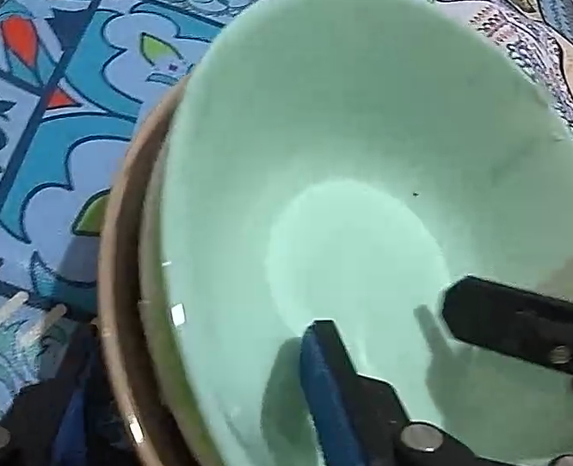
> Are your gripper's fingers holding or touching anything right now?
My fingers are open over the inside of a pale green bowl, and nothing is gripped between them.
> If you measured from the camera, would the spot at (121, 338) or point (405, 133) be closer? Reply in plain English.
The spot at (121, 338) is in front.
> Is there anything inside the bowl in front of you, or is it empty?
It looks empty.
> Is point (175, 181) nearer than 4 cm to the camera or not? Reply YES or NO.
NO
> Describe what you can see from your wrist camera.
A pale green bowl fills most of the view, with a brownish rim showing behind its left edge. Beneath it is a blue patterned cloth with floral shapes and touches of red and green. The dark fingers of my gripper reach in from the bottom and right.
